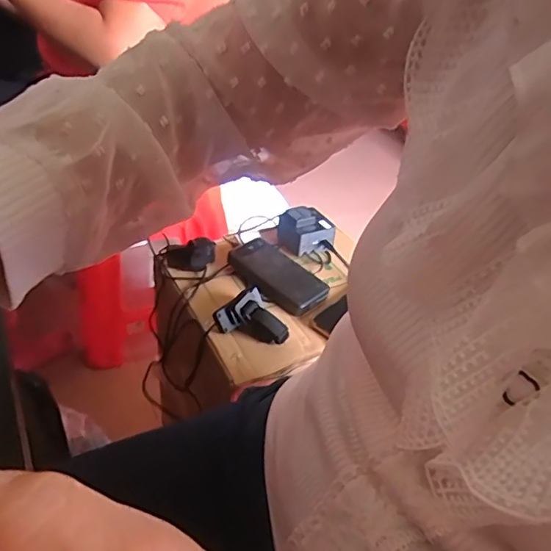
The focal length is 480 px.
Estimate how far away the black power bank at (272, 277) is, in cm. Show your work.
Endpoints: (236, 247), (315, 306)
Real span ≈ 15.2 cm
Span in pixels = √((315 - 236)² + (306 - 247)²) = 99 px
Distance from the camera = focal length · real span / span in pixels = 480 · 15.2 / 99 = 73.7 cm
